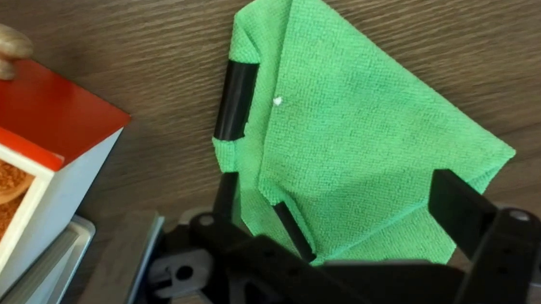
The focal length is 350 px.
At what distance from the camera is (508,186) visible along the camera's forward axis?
238 millimetres

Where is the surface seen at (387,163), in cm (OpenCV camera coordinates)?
(7.2, 0.7, 21.5)

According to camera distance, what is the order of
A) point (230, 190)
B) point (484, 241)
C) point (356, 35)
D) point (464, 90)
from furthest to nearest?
point (464, 90)
point (356, 35)
point (230, 190)
point (484, 241)

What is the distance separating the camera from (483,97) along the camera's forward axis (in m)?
0.216

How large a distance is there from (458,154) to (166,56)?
0.184m

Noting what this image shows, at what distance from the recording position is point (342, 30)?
7.45 inches

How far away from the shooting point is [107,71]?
8.34 inches

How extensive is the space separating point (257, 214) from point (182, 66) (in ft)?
0.343

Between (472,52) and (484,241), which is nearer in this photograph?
(484,241)

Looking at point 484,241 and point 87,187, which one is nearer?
point 484,241

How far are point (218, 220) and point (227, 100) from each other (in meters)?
0.105

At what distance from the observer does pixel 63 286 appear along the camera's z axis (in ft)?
0.847

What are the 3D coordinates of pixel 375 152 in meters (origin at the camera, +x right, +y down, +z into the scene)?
(0.064, 0.000, 0.214)

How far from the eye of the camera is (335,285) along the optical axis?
78mm

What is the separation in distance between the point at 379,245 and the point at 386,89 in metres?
0.100

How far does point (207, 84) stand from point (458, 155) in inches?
6.18

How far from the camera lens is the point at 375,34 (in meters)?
0.204

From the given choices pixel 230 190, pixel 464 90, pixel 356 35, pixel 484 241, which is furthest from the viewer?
pixel 464 90

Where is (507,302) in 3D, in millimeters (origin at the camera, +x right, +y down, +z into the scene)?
(48, 30, 71)

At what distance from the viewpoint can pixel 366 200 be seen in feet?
0.721

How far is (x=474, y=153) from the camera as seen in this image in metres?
0.209

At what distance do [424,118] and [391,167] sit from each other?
3.5 cm

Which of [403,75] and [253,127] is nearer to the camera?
[403,75]
